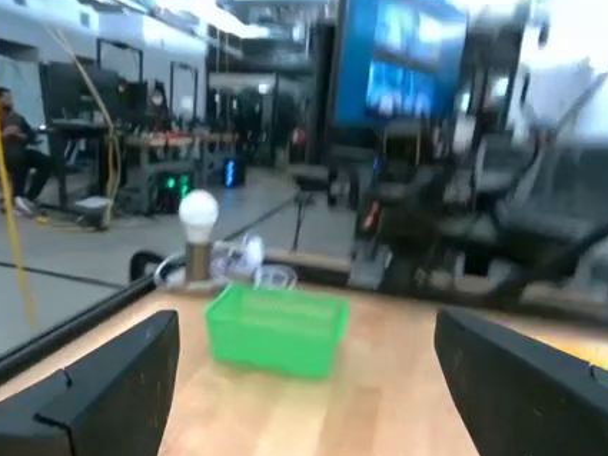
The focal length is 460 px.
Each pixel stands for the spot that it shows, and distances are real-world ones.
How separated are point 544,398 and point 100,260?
349.3cm

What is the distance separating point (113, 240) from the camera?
3730 millimetres

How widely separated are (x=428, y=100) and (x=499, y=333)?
1.486 meters

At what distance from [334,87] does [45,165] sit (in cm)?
372.7

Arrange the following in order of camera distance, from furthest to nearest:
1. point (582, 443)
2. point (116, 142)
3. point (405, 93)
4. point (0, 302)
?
point (116, 142)
point (0, 302)
point (405, 93)
point (582, 443)

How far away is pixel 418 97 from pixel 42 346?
1256 mm

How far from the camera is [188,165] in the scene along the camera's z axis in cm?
512.2

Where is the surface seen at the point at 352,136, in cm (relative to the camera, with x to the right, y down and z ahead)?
(12.3, -23.8, 123.6)

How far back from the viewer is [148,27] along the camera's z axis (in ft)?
15.653

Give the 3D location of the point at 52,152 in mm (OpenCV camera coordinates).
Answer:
(-2215, -668, 3895)

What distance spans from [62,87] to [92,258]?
5.211 feet

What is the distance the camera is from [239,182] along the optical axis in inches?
210.67

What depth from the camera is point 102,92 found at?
13.480ft

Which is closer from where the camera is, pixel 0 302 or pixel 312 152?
pixel 312 152

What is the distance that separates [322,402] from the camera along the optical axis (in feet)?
1.488

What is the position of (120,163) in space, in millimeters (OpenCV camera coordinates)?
(-1811, -635, 4441)

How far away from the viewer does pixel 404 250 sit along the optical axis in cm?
77.0

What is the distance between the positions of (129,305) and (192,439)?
295 mm

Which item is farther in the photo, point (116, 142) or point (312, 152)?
point (116, 142)

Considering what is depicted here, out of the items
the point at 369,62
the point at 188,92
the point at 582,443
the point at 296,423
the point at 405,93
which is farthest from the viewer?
the point at 188,92

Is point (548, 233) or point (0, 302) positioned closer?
point (548, 233)

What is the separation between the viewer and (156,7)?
187.13 inches

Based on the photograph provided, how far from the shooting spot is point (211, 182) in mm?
5286
